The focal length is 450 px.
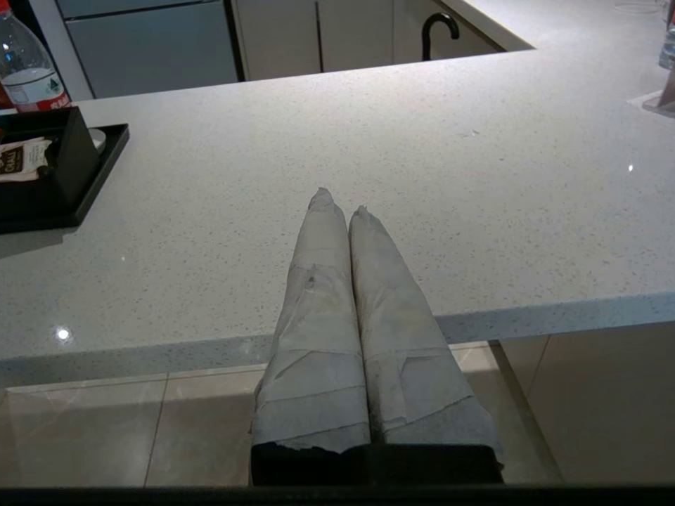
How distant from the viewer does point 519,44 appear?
2.978ft

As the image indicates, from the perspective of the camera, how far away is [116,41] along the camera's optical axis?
1.757 meters

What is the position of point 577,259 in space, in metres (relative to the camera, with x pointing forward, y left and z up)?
(0.423, -0.215, -0.006)

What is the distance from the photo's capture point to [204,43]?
5.936 feet

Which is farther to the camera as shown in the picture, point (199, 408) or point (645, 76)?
point (199, 408)

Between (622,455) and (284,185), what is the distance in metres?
0.803

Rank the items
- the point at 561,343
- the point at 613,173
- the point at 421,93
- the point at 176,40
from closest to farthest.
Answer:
1. the point at 613,173
2. the point at 421,93
3. the point at 561,343
4. the point at 176,40

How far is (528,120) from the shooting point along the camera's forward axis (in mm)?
631

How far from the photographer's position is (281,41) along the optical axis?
1.897 m

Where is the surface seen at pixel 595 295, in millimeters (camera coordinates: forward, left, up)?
(393, -214, -36)

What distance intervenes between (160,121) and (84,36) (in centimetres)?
140.4

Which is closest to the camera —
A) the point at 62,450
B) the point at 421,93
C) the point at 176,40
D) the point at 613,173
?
the point at 613,173

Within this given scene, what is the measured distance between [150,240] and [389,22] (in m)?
1.766

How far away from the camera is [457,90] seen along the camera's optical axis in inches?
28.37

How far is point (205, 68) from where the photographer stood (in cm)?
187.2

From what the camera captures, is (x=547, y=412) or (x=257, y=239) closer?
(x=257, y=239)

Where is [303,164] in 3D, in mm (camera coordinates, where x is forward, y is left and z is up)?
(572, 43, 110)

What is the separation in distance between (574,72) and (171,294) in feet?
2.331

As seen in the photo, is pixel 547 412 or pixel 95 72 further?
pixel 95 72

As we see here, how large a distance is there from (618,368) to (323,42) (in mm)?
1633

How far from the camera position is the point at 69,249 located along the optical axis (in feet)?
1.535

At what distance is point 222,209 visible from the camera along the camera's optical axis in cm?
50.8

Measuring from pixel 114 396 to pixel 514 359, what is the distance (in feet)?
3.722
